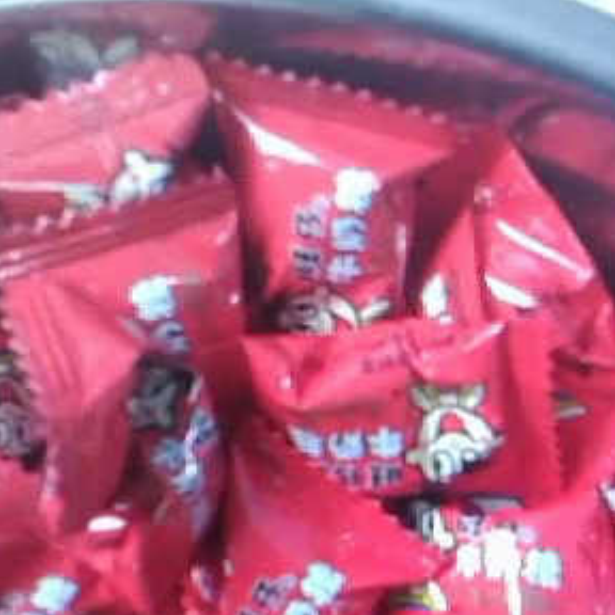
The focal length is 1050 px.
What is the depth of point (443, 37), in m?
0.115
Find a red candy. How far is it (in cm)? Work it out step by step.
Location: (329, 156)
Endpoints: (277, 328), (334, 87)
Apparent size = √((334 − 277)² + (328 − 87)²) = 248 px
Actual size ≈ 2.9 cm
Distance = focal length × actual size ÷ apparent size = 1050 × 2.9 ÷ 248 = 12.3 cm
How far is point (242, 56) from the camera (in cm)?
12.1
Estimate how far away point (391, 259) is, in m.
0.128
